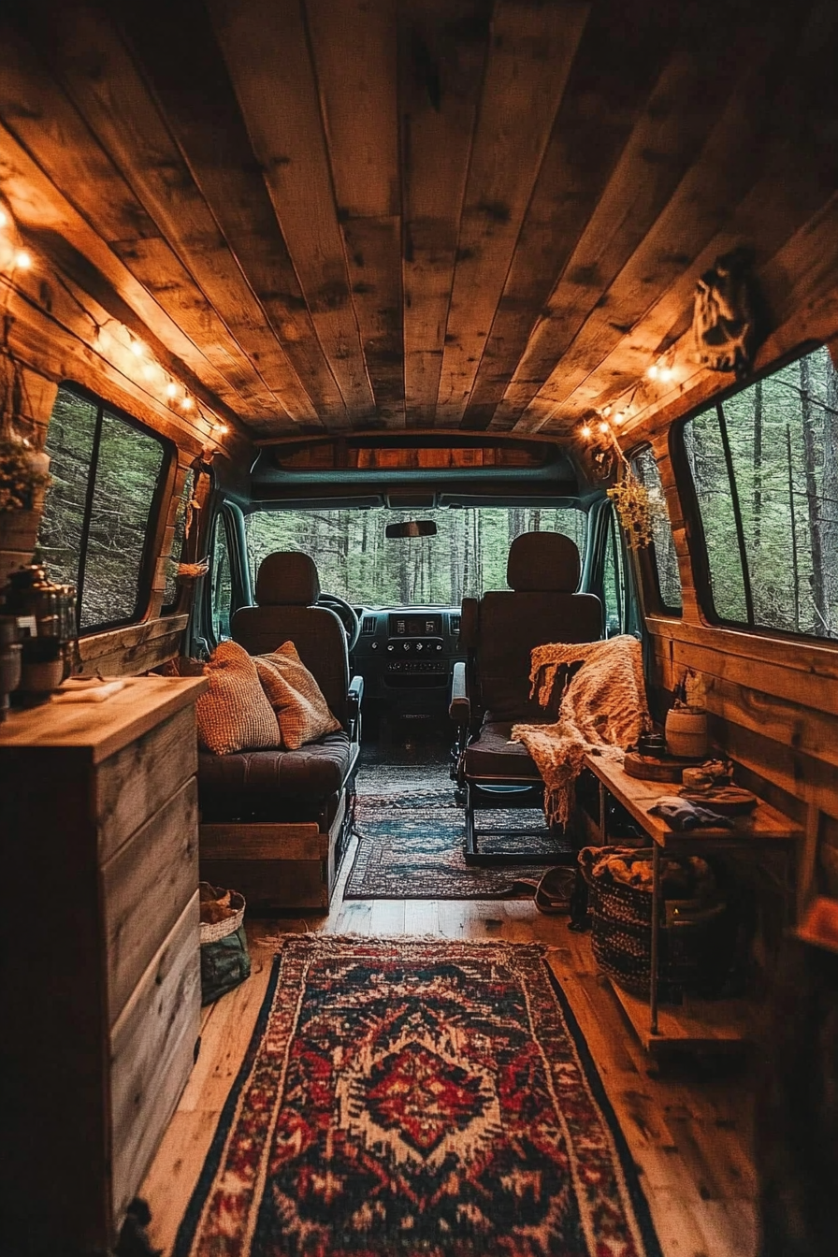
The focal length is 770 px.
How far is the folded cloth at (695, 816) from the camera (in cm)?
223.4
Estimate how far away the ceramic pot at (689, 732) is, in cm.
278.7
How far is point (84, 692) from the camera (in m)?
1.928
